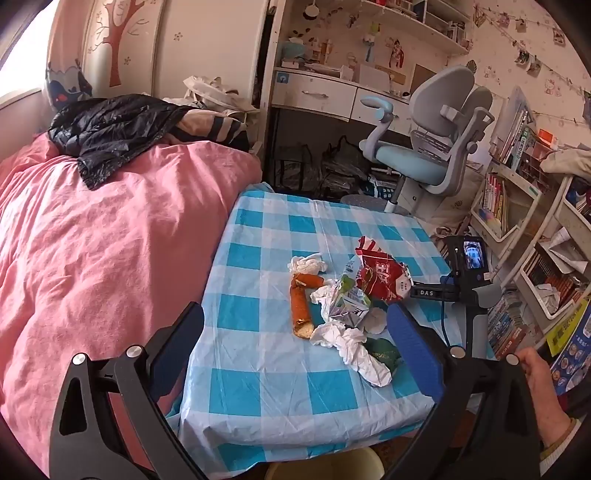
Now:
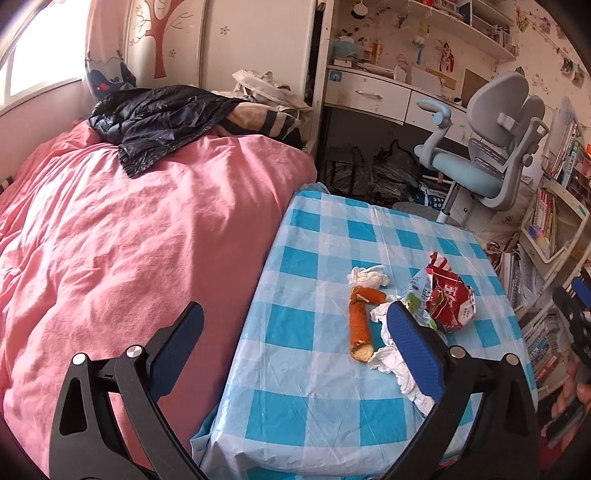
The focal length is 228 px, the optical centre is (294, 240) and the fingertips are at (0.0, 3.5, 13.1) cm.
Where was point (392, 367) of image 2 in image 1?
[332, 341]
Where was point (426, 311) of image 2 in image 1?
[359, 289]
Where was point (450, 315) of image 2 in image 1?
[385, 290]
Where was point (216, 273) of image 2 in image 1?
[171, 270]
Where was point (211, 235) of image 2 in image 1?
[164, 237]
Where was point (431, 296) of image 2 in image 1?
[360, 274]
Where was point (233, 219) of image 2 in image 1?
[183, 222]
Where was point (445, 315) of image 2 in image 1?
[379, 290]
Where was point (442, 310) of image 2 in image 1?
[374, 285]
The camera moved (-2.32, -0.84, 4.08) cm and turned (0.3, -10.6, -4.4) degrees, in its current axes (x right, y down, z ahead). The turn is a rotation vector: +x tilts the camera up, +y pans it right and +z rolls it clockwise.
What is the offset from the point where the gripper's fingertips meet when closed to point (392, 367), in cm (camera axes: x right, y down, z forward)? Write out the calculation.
In image 1: (332, 341)
Lens distortion: too large to triangulate
Estimated depth ≈ 21.2 cm
Right of the camera ≈ 11.1 cm
Down from the camera ≈ 14.4 cm
From the fingertips = (right, down, depth) − fingertips = (11.1, 14.4, 21.2) − (0.0, 3.5, 13.1) = (11.1, 10.9, 8.1) cm
If I closed now, would that point be between the fingertips? no
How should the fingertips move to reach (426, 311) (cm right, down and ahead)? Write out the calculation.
In image 1: (359, 289)
Lens distortion: too large to triangulate
Estimated depth ≈ 23.3 cm
Right of the camera ≈ 15.9 cm
Down from the camera ≈ 8.6 cm
From the fingertips = (right, down, depth) − fingertips = (15.9, 8.6, 23.3) − (0.0, 3.5, 13.1) = (15.9, 5.1, 10.2) cm
If I closed now, would that point be between the fingertips? no
